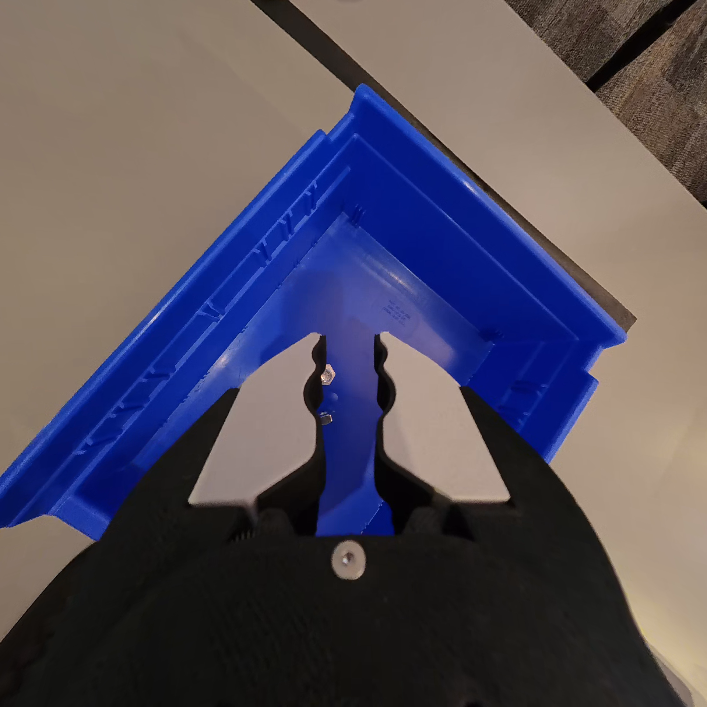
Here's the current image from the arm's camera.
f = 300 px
Query: Can you measure the grey table at (115, 152) to point (590, 137)?
Result: 43.7cm
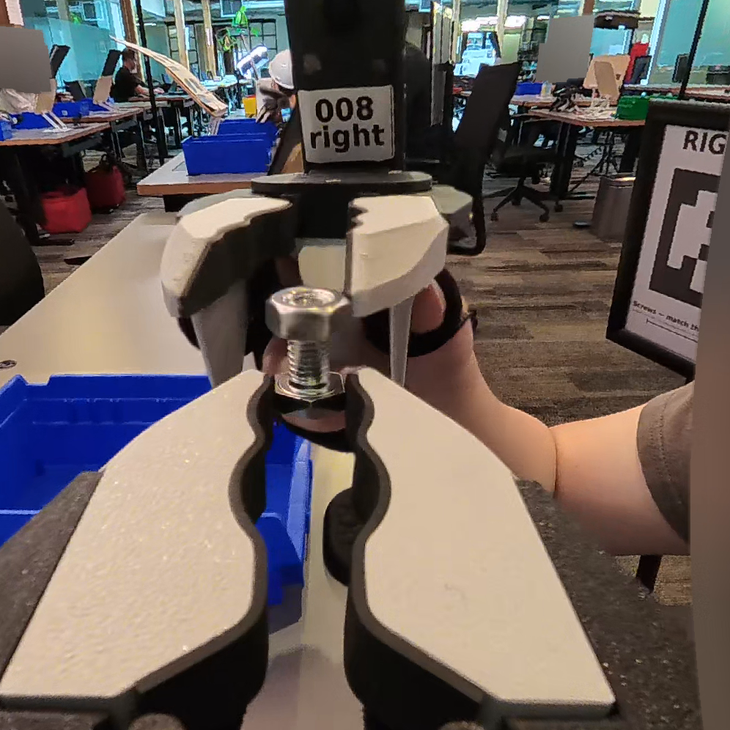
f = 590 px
Query: Can you measure the silver bolt at (305, 358) to point (8, 649)?
Result: 8.0cm
